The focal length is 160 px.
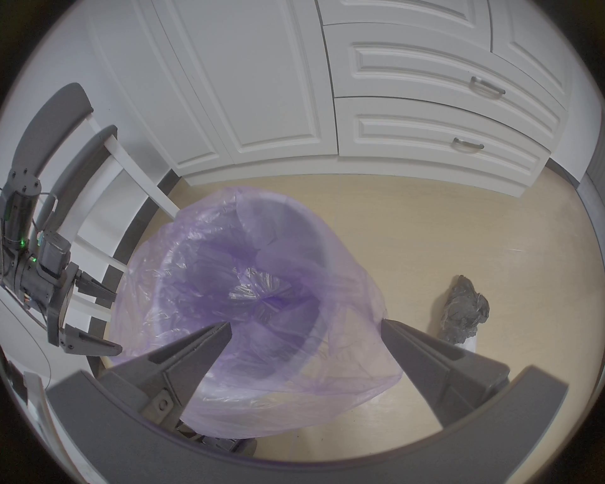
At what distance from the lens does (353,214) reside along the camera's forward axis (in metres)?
0.454

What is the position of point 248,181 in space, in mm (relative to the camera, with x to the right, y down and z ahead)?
(-229, -259, 654)

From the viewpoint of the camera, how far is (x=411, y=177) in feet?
1.578

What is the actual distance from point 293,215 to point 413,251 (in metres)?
0.342

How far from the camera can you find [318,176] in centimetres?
57.2

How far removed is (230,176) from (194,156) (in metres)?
0.183

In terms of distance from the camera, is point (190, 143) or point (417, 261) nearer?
point (417, 261)

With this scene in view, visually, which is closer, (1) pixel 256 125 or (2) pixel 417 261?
(2) pixel 417 261

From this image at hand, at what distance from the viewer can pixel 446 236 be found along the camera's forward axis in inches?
13.93

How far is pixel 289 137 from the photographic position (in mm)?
458

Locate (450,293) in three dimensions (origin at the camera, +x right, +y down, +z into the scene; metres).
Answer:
(0.335, 0.116, 0.282)

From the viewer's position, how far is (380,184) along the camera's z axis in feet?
1.621

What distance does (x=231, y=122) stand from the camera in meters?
0.429

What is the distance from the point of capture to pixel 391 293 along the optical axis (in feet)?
1.066

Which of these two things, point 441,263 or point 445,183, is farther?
point 445,183

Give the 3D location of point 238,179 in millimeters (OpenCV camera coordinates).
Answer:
(-285, -284, 678)

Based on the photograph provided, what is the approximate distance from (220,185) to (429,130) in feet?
2.687

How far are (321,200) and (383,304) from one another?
13.63 inches

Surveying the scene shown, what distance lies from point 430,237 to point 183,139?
2.991 ft

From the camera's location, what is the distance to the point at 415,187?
45.9 centimetres

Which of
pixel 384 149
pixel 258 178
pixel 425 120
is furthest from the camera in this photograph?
pixel 258 178

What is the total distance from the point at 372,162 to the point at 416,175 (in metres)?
0.163

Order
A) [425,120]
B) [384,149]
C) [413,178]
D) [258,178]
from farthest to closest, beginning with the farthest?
[258,178], [413,178], [384,149], [425,120]
